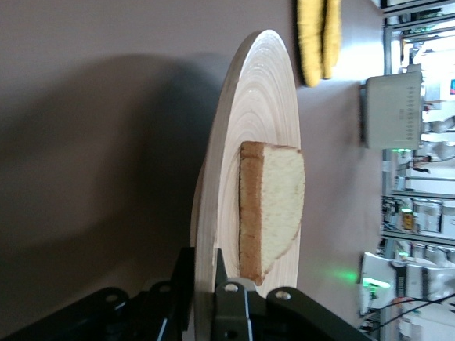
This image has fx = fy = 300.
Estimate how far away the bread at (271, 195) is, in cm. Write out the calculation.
Physical size ≈ 10.8 cm
Edge pixels: (268, 272), (273, 145)
Size in the image = √((273 - 268)² + (272 - 145)²) = 127 px
Depth = focal length · physical size / size in the image = 300 · 10.8 / 127 = 25.5 cm
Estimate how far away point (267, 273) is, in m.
0.255
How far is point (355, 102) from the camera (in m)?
0.926
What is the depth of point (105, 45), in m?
0.191
